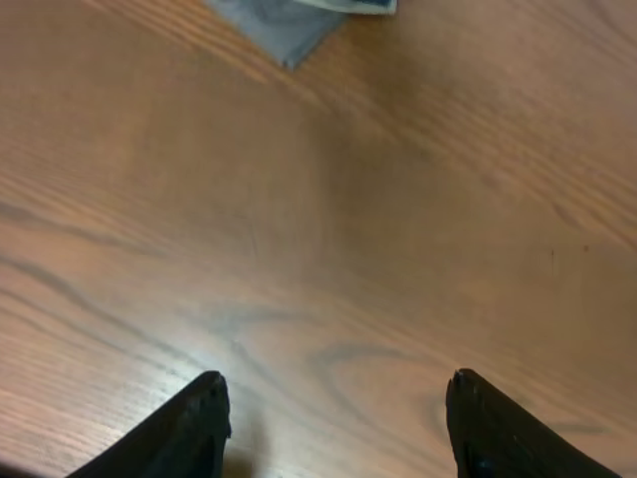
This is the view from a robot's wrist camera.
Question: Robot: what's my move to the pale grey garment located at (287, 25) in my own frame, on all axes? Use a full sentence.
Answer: The end effector reaches the pale grey garment located at (287, 25) with its fingertips after moving 4.6 centimeters left, 7.5 centimeters up and 36.1 centimeters forward.

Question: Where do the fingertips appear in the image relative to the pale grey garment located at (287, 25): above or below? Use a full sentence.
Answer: The fingertips appear below the pale grey garment located at (287, 25) in the image.

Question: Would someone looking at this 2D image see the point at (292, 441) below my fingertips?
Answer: Yes.

